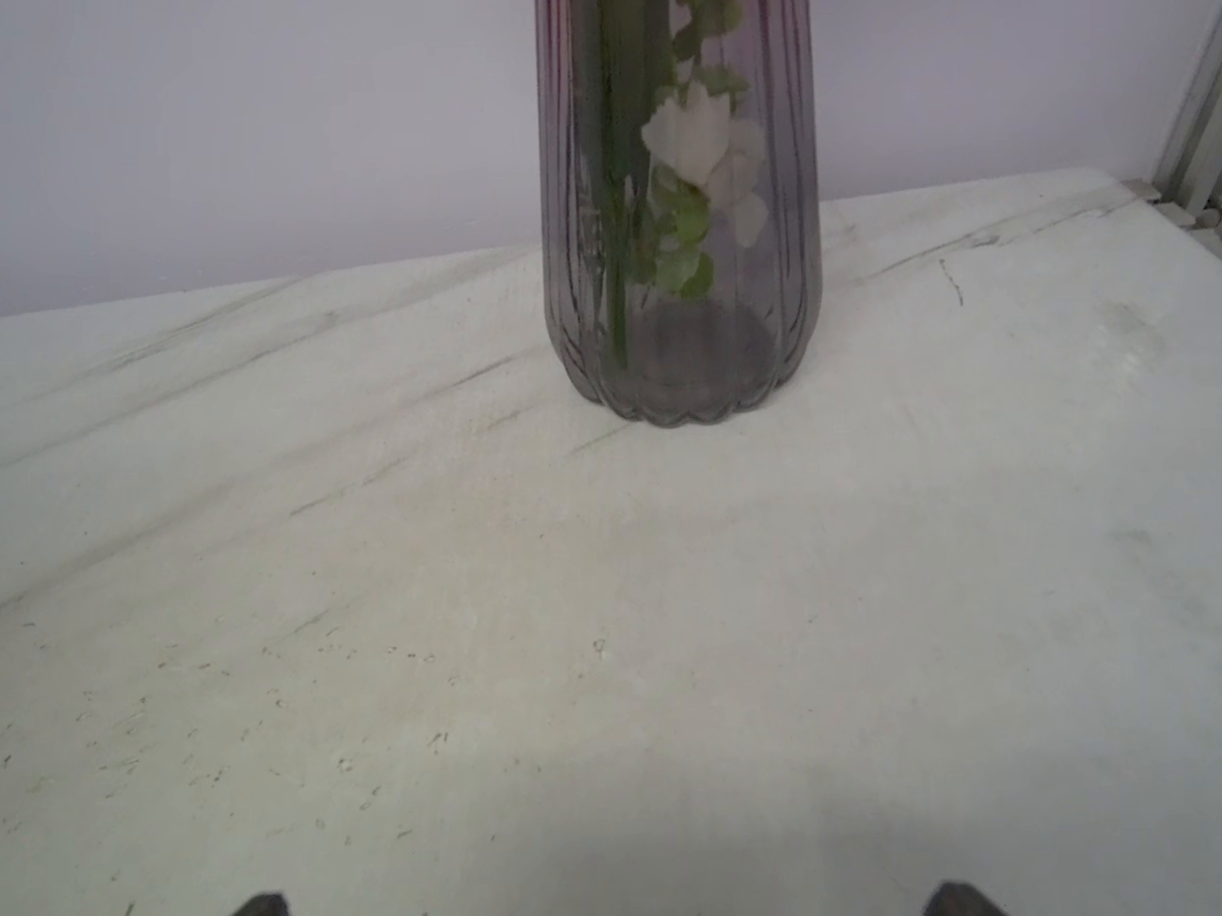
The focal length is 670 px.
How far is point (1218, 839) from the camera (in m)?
0.139
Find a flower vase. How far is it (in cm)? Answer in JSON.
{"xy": [676, 50], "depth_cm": 17.4}
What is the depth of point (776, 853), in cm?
14.8
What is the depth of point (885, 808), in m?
0.151
